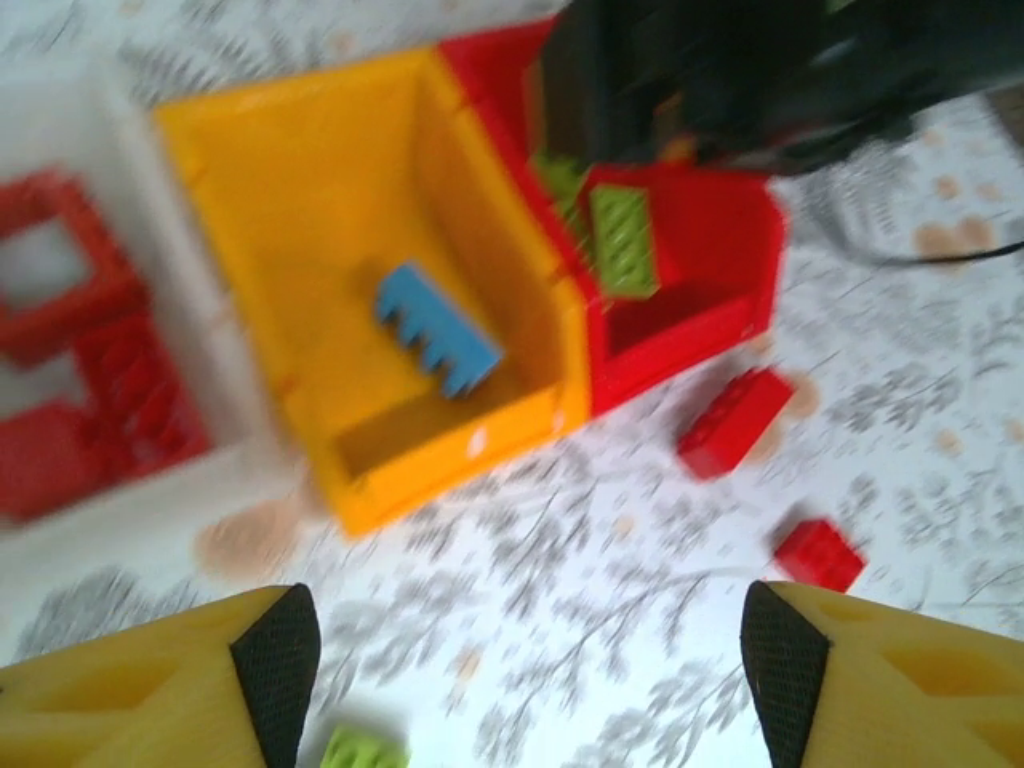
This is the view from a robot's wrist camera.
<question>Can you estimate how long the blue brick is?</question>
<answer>6.6 cm</answer>
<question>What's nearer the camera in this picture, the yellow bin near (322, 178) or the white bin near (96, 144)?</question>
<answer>The white bin</answer>
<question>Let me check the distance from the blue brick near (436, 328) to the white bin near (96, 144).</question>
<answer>16.1 cm</answer>
